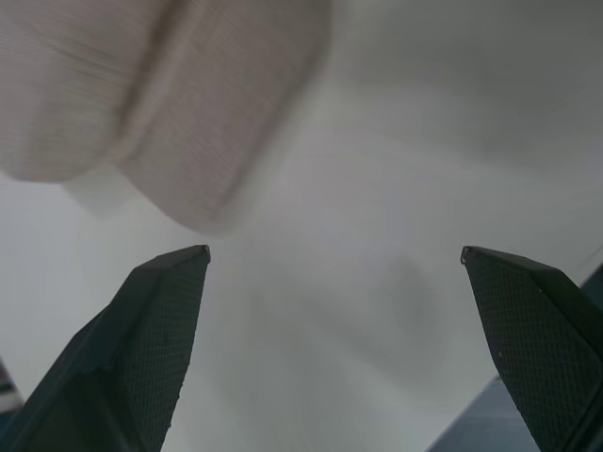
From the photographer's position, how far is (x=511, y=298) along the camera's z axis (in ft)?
0.263

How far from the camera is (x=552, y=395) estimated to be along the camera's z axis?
6.7cm

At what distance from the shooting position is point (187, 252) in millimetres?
92

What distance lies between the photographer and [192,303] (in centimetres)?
9.1

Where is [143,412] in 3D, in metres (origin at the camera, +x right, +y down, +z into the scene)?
(-0.027, 0.032, 0.064)

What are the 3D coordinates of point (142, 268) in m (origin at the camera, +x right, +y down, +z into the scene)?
(-0.033, 0.009, 0.077)

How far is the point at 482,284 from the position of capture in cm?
9.3

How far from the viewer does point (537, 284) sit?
0.235ft

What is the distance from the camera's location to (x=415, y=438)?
0.143m

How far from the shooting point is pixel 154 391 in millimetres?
67

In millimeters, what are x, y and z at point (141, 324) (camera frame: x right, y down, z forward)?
(-27, 17, 63)

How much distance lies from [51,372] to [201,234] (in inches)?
5.40

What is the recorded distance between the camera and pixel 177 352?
7.9cm

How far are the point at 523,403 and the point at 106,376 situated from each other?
7.9cm

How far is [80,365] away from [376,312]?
0.120 meters

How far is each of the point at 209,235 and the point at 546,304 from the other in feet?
0.505
